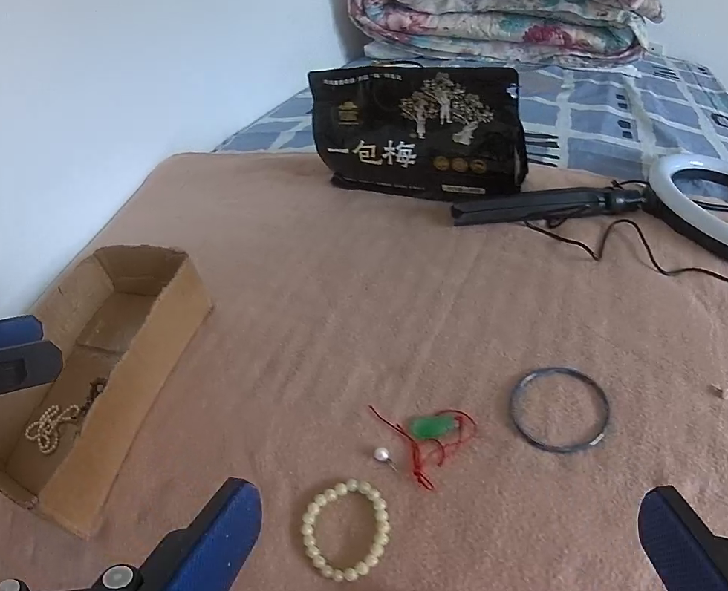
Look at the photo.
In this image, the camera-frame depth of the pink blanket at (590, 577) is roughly 7.7 inches.
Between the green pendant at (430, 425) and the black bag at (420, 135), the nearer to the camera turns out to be the green pendant.
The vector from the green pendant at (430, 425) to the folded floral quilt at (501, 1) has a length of 39.6 inches.
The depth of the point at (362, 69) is 17.6 inches.
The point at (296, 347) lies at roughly 14.6 inches from the camera.
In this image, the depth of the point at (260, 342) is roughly 15.0 inches.
